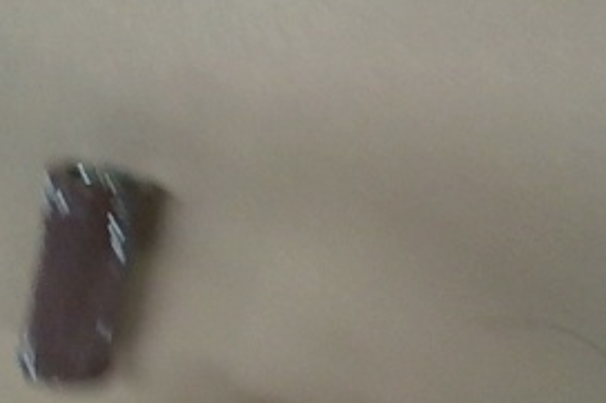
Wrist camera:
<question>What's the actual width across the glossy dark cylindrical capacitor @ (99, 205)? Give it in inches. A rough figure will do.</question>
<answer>I'd put it at 1 in.</answer>
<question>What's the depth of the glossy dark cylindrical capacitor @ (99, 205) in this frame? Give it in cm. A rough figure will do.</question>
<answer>The depth is 24 cm.</answer>
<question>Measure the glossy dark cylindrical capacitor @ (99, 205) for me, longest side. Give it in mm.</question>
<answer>Around 63 mm long.</answer>
